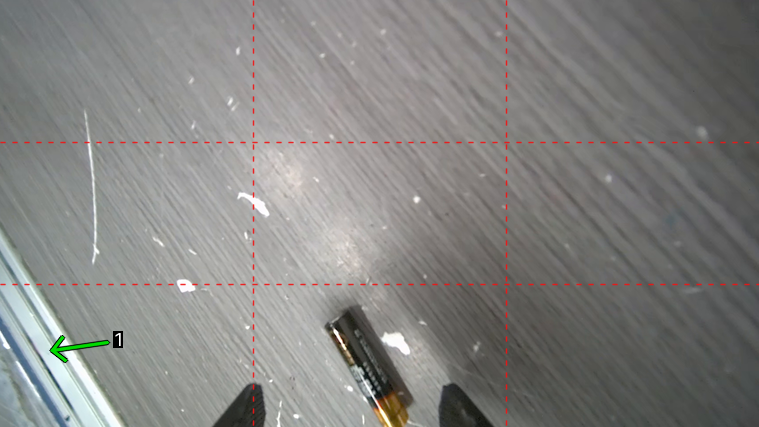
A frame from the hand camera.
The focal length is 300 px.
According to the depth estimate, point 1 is 20.8 cm from the camera.
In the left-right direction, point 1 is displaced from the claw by 20.9 cm left.
